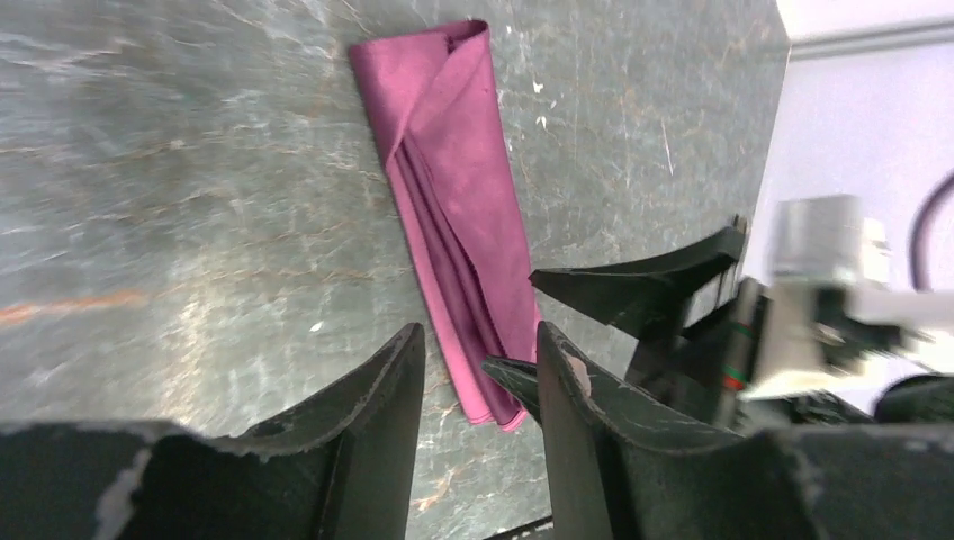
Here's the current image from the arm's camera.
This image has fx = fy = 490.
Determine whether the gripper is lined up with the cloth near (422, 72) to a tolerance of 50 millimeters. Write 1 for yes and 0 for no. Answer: 1
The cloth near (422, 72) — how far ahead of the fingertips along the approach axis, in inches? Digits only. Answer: 6.3
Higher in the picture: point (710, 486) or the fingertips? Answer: the fingertips
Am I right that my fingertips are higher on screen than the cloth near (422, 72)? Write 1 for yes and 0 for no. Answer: 0
